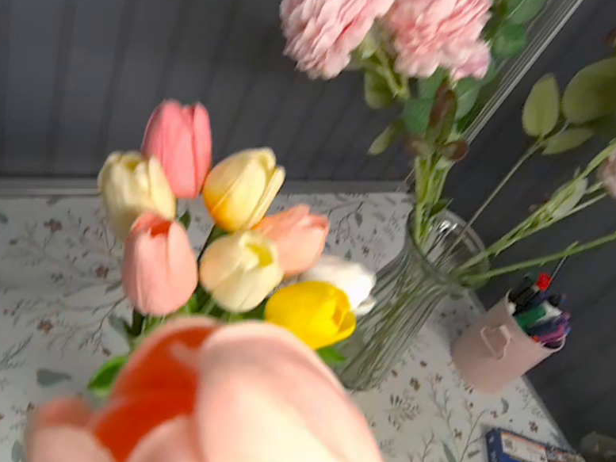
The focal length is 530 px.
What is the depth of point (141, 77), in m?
0.60
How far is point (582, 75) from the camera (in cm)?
48.8
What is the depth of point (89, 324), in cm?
55.3
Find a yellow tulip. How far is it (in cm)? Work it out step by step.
Location: (241, 189)
Endpoints: (209, 211), (278, 166)
Size in pixels = sqrt((278 - 209)^2 + (211 - 166)^2) = 82 px
True size: about 4.1 cm
Distance from the camera = focal length * true size / size in pixels = 530 * 4.1 / 82 = 26.5 cm
